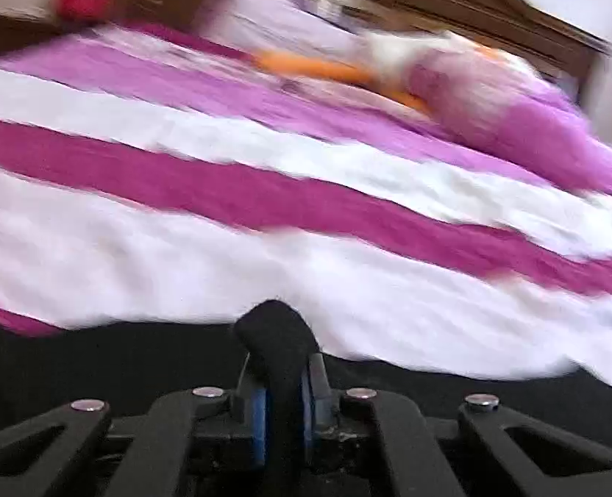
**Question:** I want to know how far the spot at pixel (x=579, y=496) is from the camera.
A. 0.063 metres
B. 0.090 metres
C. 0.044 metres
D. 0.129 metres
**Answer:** A. 0.063 metres

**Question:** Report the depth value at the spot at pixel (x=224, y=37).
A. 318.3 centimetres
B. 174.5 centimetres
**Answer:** B. 174.5 centimetres

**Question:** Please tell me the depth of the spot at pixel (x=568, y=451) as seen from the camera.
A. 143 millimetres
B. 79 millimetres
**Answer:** B. 79 millimetres

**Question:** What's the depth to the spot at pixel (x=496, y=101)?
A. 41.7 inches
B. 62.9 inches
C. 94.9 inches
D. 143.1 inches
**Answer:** A. 41.7 inches

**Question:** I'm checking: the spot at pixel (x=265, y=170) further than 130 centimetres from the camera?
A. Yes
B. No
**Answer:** B. No

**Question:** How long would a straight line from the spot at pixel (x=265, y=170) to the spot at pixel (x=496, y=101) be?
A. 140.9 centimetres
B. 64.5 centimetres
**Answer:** B. 64.5 centimetres

